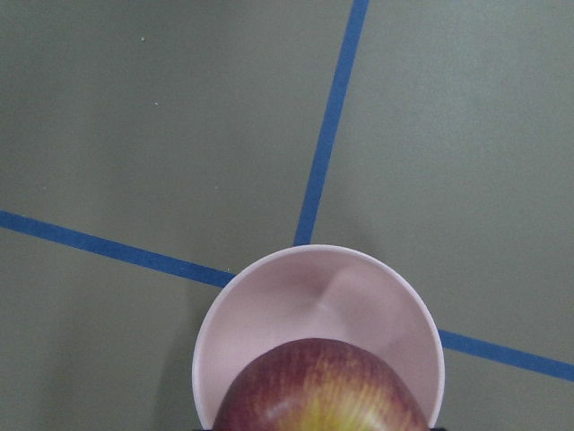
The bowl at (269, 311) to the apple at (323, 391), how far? 10.0cm.
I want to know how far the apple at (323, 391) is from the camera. 13.9cm.
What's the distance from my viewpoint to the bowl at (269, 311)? 23.6cm.
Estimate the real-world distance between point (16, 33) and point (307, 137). 19.6cm.
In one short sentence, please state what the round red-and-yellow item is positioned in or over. The round red-and-yellow item is in or over a pale pink round dish.
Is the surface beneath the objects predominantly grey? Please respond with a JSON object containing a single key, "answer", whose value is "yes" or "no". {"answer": "yes"}
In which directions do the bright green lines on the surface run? The lines are blue, not green.
